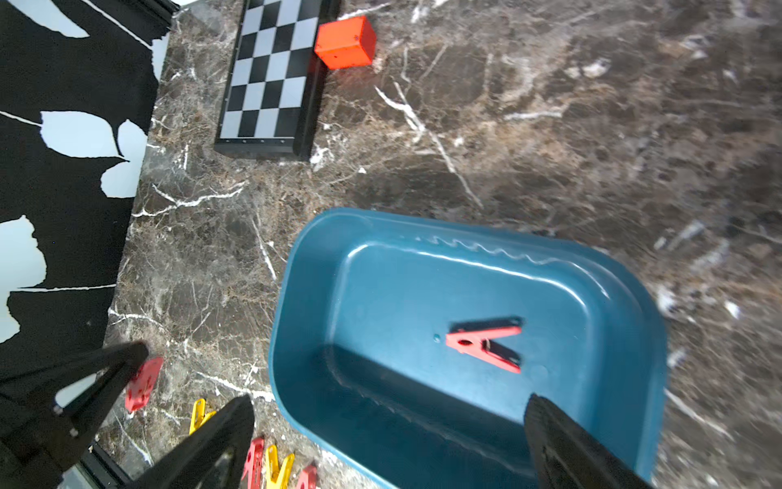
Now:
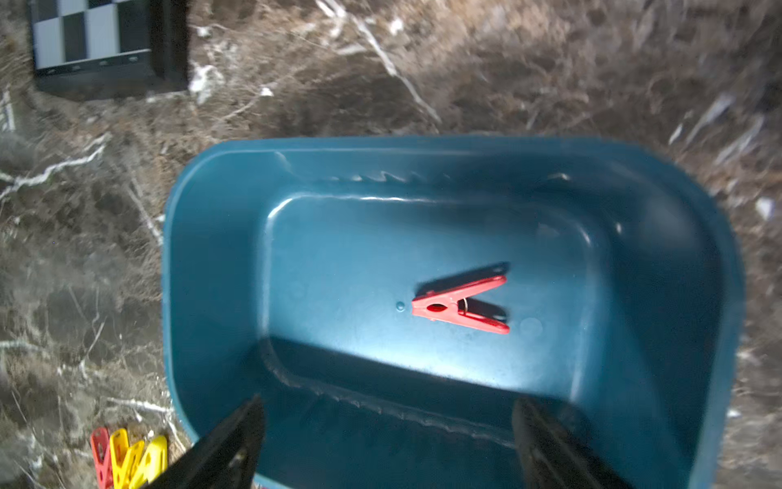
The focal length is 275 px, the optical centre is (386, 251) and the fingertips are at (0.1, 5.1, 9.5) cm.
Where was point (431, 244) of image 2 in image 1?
[466, 294]
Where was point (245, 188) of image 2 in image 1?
[341, 236]
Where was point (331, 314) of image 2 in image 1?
[382, 335]
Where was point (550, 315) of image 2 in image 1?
[554, 365]
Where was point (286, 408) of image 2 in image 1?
[338, 401]
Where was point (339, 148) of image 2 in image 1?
[410, 223]
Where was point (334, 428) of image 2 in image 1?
[372, 426]
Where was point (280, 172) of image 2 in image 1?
[365, 228]
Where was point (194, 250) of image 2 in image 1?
[302, 273]
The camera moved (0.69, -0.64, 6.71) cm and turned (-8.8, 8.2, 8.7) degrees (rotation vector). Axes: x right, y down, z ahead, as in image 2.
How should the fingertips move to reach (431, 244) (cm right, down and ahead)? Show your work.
Same point in image 1: (466, 294)
Lens distortion: small
Corrected for the turn = (466, 294) rotated by (8.8, -8.2, -8.7) degrees = (426, 242)
Parallax in x = 426 - 431 = -5 px, too small to triangulate
Estimated depth ≈ 17.2 cm
Right of the camera = (x - centre x) * depth / focal length = (431 - 386) * 17.2 / 275 = 2.8 cm
Down from the camera = (y - centre y) * depth / focal length = (244 - 251) * 17.2 / 275 = -0.4 cm
Offset = (right, down, depth) - fingertips = (2.8, -0.4, 17.2) - (0.1, 5.1, 9.5) = (2.7, -5.5, 7.7) cm
Is that point where the fingertips would close? no
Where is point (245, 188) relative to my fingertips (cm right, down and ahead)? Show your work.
Same point in image 1: (341, 236)
Lens distortion: small
Corrected for the turn = (341, 236) rotated by (8.8, -8.2, -8.7) degrees = (293, 202)
Parallax in x = 293 - 245 = 48 px
Pixels from centre = 293 - 386 = -93 px
Depth = (focal length * move right - pixels from centre * move ahead) / parallax = (275 * 0.69 - (-93) * 6.71) / 48 = (189.75 - (-624.03)) / 48 = 813.78 / 48 = 17.0 cm
Right of the camera ≈ -8.7 cm
Down from the camera ≈ -3.6 cm
Offset = (right, down, depth) - fingertips = (-8.7, -3.6, 17.0) - (0.1, 5.1, 9.5) = (-8.8, -8.7, 7.5) cm
Is that point where the fingertips would close? no
